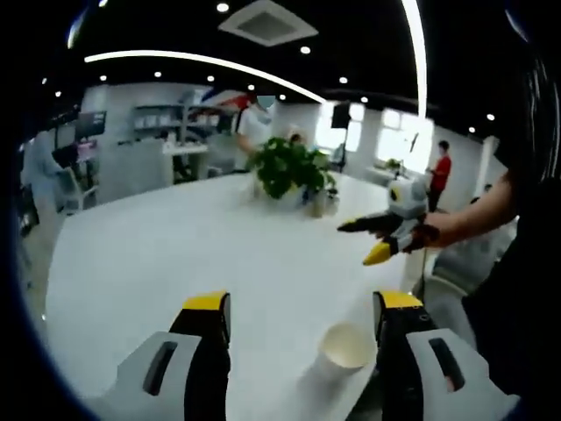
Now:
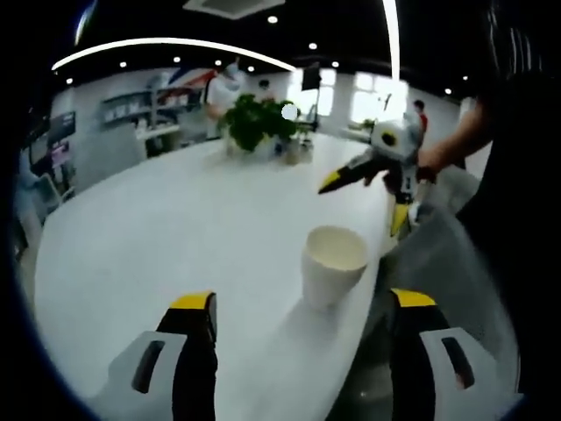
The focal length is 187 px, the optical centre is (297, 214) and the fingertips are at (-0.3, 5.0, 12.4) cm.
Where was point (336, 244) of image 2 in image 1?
[347, 343]
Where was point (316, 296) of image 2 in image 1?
[325, 370]
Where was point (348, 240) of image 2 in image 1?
[357, 340]
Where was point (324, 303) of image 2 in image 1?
[330, 378]
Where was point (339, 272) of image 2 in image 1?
[343, 367]
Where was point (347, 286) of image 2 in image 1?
[349, 372]
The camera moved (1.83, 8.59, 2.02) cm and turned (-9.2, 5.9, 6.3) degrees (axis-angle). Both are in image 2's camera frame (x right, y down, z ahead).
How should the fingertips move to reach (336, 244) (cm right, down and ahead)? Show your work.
In image 1: (347, 343)
Lens distortion: too large to triangulate
Depth ≈ 19.8 cm
Right of the camera = (x - centre x) * depth / focal length = (336 - 297) * 19.8 / 187 = 4.1 cm
Down from the camera = (y - centre y) * depth / focal length = (244 - 214) * 19.8 / 187 = 3.2 cm
Offset = (right, down, depth) - fingertips = (4.1, 3.2, 19.8) - (-0.3, 5.0, 12.4) = (4.4, -1.8, 7.4) cm
Would the fingertips close on that exact spot? no
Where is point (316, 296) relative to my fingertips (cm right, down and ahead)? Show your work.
In image 1: (325, 370)
Lens distortion: too large to triangulate
Depth ≈ 20.7 cm
Right of the camera ≈ 2.3 cm
Down from the camera ≈ 9.9 cm
Offset = (right, down, depth) - fingertips = (2.3, 9.9, 20.7) - (-0.3, 5.0, 12.4) = (2.6, 4.9, 8.3) cm
Would the fingertips close on that exact spot? no
